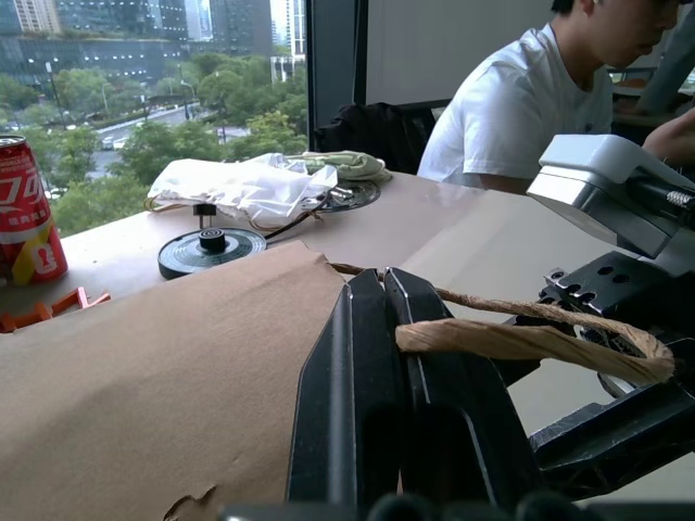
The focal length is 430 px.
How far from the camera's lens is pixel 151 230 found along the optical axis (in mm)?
579

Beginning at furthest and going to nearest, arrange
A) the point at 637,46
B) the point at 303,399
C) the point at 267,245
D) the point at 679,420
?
the point at 637,46 > the point at 267,245 > the point at 679,420 > the point at 303,399

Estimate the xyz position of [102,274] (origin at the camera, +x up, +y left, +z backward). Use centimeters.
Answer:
(-0.9, 27.1, -47.3)

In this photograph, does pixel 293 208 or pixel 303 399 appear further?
pixel 293 208

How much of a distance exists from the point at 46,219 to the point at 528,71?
2.753 ft

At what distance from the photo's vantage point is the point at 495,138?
81.7 cm

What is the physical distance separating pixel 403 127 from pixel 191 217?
1.659 feet

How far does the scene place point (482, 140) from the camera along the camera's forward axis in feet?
2.707

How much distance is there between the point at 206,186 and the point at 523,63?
0.653 meters

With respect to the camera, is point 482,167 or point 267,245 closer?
point 267,245

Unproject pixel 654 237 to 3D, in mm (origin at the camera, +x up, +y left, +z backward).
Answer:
(8, -90, -124)

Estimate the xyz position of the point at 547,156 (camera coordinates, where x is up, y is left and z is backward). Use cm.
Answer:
(3.6, -6.6, -14.0)

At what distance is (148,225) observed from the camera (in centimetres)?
59.7

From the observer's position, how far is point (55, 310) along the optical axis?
40.6cm

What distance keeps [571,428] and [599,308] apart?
0.036m

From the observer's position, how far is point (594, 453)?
0.370ft

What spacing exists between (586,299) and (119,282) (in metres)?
0.452

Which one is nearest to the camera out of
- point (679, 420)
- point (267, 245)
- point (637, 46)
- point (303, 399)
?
point (303, 399)

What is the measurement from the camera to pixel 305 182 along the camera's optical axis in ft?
1.998

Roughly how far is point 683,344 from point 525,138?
78.8 cm

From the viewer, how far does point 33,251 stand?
17.44 inches

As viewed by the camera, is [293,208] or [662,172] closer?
[662,172]

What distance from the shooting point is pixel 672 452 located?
11.3cm
